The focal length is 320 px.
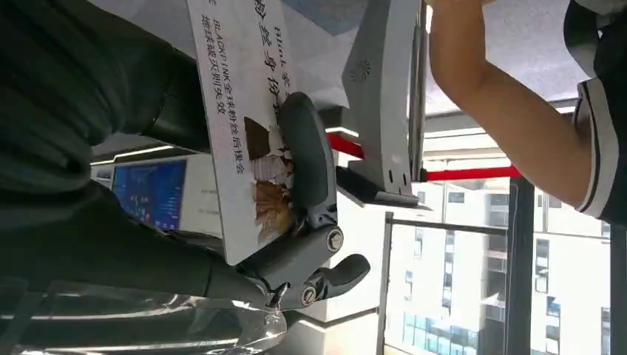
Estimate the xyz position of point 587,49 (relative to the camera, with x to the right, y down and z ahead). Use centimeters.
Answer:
(59.4, -28.2, 68.8)

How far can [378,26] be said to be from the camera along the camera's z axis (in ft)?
4.21

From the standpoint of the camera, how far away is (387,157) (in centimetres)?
120.3

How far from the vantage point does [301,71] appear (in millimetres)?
2711

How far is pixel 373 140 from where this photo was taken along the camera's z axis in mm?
1212

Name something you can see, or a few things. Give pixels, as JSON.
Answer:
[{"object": "white card", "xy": [237, 111]}]

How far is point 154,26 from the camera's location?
2090mm

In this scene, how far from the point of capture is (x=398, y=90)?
4.305 feet

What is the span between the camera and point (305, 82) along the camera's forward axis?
9.620 ft

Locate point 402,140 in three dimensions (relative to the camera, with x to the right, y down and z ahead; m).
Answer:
(0.359, -0.157, 1.299)

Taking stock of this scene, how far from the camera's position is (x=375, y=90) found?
1242 millimetres
